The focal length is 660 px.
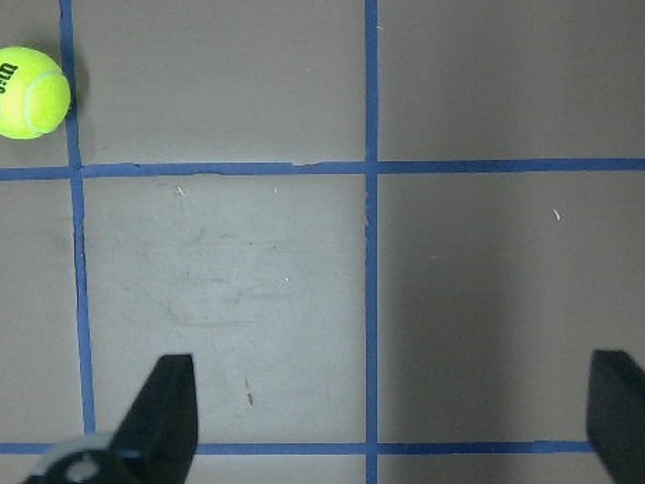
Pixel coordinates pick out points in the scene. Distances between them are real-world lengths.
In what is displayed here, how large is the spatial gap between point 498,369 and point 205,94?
32.8 centimetres

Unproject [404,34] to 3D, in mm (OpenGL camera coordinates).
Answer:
(64, 162, -501)

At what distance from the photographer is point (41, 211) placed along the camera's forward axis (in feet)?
1.770

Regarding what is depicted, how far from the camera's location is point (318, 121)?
517mm

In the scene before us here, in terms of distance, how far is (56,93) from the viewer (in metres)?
0.484

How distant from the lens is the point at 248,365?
55.6cm

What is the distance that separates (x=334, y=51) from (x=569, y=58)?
0.184 m

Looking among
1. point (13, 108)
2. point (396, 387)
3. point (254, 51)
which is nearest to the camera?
point (13, 108)

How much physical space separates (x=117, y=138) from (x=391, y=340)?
0.907ft

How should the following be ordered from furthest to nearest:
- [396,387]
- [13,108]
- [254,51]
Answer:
[396,387] → [254,51] → [13,108]

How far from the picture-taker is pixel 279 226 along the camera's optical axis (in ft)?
1.750

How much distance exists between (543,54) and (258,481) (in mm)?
424

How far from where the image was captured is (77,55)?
51.6cm

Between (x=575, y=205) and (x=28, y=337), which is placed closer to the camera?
(x=575, y=205)

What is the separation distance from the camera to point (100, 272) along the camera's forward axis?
0.547 m

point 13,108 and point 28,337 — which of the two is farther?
point 28,337

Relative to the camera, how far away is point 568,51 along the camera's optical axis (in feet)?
1.633

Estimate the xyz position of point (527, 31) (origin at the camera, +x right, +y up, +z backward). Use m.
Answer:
(0.159, 0.163, -0.497)

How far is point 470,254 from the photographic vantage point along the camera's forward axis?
53.1 centimetres

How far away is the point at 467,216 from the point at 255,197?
0.171 metres

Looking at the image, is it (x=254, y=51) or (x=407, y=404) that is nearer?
(x=254, y=51)

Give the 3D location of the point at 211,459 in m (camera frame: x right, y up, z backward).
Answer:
(-0.095, -0.185, -0.573)

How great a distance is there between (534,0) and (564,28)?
0.032 m
